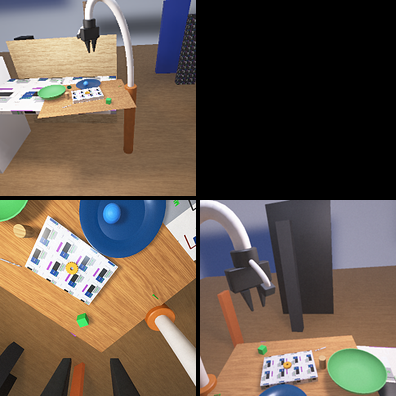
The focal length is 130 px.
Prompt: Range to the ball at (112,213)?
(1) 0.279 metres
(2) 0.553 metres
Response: (1)

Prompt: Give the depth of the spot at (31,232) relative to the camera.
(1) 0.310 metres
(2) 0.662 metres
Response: (1)

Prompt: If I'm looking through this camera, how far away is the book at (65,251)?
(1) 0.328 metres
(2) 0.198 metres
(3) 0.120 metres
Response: (1)

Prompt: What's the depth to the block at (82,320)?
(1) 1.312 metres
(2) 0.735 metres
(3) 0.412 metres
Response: (3)

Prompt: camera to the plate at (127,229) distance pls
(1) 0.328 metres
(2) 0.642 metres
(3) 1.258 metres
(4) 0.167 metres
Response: (1)

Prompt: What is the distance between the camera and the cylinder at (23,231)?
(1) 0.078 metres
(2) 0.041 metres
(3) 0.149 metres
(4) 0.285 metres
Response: (4)

